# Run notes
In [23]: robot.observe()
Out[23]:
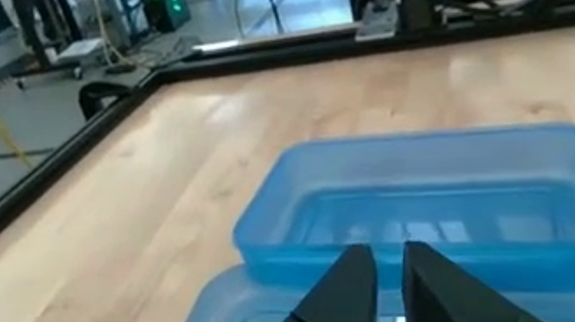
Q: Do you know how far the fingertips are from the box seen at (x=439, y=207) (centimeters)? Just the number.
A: 29.9
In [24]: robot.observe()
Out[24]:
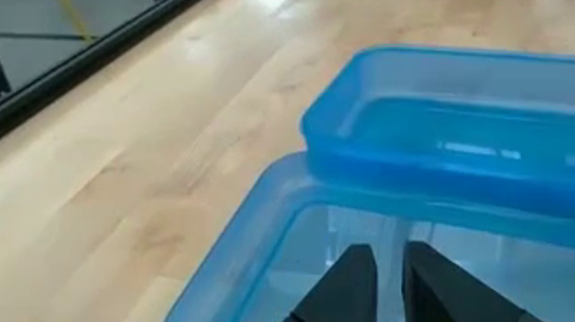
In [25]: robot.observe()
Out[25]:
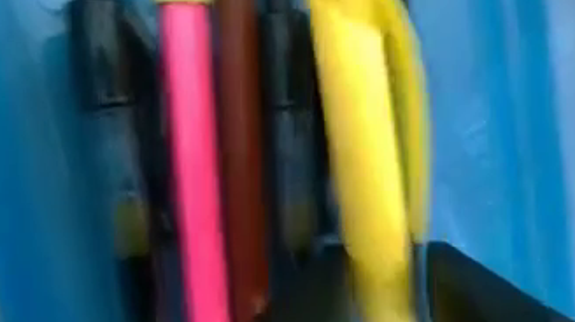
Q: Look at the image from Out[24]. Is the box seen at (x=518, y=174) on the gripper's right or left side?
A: right
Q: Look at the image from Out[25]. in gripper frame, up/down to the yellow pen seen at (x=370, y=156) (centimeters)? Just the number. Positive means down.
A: -2.4
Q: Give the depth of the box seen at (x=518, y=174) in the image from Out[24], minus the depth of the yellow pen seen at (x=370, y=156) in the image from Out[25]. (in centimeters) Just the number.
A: 19.2
